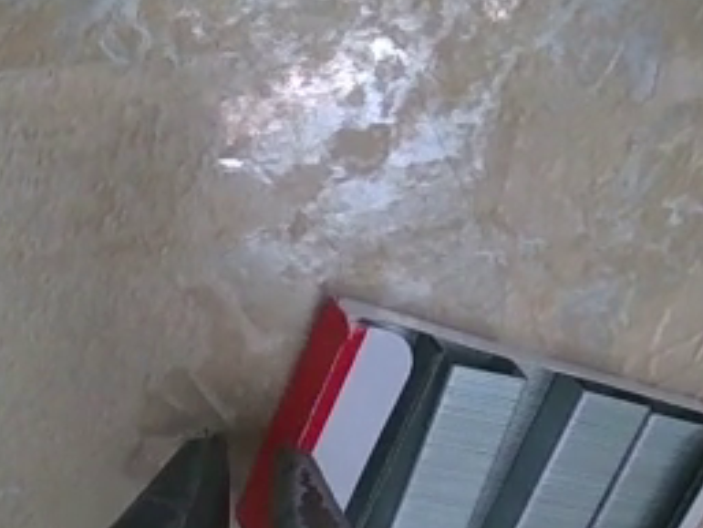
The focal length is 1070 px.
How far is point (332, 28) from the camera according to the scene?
13.7cm

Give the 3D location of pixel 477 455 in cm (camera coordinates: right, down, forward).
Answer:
(1.8, 2.8, 15.6)

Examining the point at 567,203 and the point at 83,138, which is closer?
the point at 83,138

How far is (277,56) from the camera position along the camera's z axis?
0.447 feet

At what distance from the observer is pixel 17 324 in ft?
0.461

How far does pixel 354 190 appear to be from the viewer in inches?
5.73

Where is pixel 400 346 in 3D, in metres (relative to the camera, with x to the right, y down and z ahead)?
(0.007, 0.011, 0.147)

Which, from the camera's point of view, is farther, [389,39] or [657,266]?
[657,266]

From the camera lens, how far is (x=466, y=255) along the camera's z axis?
154mm

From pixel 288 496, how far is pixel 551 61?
6.8 cm

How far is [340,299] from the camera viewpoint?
0.151 metres

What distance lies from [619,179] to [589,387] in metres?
0.031

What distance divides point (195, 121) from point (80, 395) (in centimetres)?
4.2

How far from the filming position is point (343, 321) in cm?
14.5

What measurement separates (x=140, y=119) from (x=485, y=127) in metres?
0.047

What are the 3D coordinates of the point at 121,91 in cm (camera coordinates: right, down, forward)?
(-2.9, -2.1, 13.3)

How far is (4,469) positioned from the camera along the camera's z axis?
5.82 inches

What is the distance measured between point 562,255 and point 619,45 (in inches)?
1.22

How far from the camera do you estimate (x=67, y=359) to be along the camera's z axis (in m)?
0.144

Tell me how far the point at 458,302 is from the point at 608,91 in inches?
1.42
